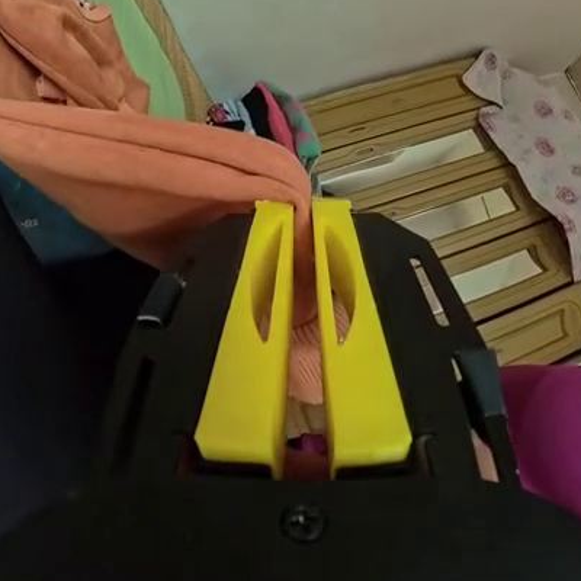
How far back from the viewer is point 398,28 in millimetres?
2213

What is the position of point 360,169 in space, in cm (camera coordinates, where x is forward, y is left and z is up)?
(270.1, -49.1, 83.3)

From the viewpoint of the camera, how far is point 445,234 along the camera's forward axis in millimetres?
2596

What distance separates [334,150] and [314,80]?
52.8 centimetres

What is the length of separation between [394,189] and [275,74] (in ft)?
3.699

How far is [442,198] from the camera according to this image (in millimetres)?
2599

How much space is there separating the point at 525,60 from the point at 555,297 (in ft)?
7.122

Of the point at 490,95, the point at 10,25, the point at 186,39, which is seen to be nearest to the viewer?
the point at 10,25

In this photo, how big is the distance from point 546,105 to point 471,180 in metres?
0.916

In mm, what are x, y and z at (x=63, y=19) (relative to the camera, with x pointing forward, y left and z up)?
(538, 409, 450)

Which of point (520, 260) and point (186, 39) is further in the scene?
point (520, 260)

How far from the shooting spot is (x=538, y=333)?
239.7 cm

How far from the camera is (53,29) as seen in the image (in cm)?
49.9

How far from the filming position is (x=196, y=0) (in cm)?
165.6

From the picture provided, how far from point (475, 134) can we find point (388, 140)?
0.657m

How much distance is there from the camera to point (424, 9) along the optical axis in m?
2.065

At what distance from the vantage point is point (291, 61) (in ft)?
7.670

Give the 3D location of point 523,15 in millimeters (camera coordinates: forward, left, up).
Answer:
(2232, -1752, 1967)

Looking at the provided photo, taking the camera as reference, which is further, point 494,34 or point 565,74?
point 565,74

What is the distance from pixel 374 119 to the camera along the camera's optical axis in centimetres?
265.8

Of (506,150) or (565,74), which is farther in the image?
(565,74)

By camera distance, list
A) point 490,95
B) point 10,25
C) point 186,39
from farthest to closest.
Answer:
point 490,95 → point 186,39 → point 10,25

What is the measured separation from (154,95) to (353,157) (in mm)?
1692
